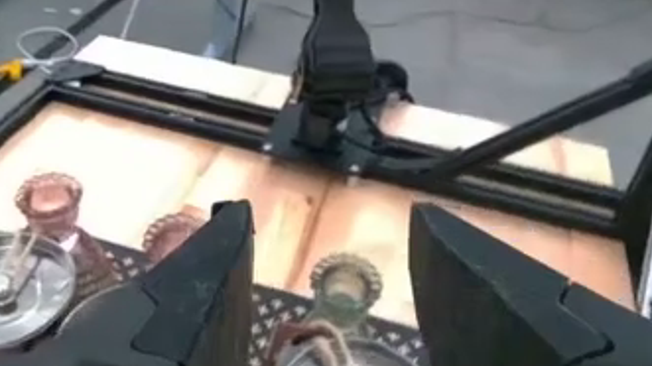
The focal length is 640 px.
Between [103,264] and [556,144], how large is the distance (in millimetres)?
667

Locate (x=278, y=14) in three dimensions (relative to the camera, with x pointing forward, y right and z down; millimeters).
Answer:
(3190, -244, -859)

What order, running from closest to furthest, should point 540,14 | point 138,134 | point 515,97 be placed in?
1. point 138,134
2. point 515,97
3. point 540,14

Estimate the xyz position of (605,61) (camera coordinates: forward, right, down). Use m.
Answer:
(3.259, 1.394, -0.611)

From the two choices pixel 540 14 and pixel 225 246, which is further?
pixel 540 14

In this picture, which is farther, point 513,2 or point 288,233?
point 513,2

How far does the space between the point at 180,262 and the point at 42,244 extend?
0.958ft

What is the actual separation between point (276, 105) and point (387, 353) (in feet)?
1.953

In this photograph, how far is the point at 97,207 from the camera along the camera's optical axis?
27.15 inches

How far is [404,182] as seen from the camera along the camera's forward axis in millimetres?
766

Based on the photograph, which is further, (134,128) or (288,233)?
(134,128)

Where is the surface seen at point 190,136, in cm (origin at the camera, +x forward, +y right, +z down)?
(80.4, -17.4, -5.9)

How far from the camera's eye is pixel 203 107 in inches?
33.43

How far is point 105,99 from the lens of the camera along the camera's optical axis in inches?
33.12

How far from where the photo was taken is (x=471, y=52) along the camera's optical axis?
3182 millimetres

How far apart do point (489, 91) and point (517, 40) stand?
23.39 inches

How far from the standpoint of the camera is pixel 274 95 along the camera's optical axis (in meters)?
0.901

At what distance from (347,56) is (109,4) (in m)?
2.870

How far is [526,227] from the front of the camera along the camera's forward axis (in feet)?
2.492

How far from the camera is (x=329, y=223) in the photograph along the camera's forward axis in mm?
708

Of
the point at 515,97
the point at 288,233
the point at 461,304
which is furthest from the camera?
the point at 515,97

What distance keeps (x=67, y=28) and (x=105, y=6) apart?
0.954ft

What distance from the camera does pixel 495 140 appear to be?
2.466 feet
